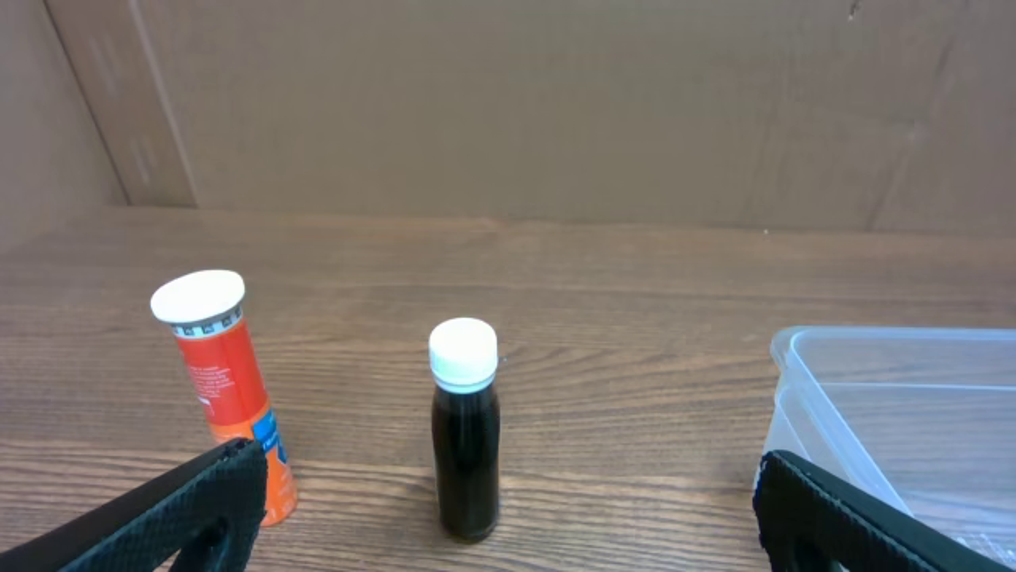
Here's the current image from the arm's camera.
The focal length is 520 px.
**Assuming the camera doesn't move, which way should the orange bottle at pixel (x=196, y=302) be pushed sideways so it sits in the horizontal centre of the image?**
Right.

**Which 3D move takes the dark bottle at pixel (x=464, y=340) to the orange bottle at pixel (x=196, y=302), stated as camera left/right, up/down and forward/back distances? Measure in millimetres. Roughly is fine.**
Left: 105 millimeters, up: 17 millimeters, back: 18 millimeters.

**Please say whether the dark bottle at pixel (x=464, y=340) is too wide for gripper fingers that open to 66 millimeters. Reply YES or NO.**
NO.

